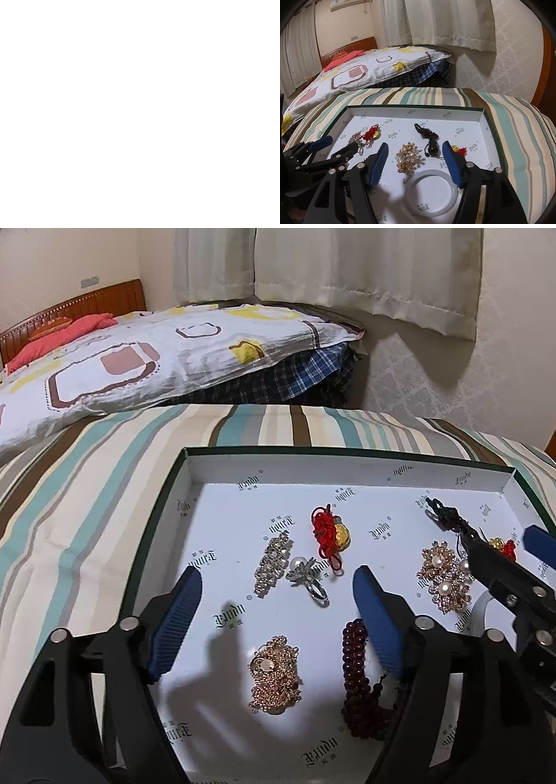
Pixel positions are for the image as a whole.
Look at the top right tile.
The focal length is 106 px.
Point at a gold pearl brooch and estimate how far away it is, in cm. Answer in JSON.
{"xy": [408, 157], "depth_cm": 15.1}
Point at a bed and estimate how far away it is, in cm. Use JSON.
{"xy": [366, 69], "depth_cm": 58.5}
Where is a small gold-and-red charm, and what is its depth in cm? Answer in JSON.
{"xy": [459, 149], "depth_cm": 15.1}
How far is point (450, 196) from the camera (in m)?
0.109
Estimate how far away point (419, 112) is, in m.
0.214
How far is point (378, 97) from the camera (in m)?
0.305
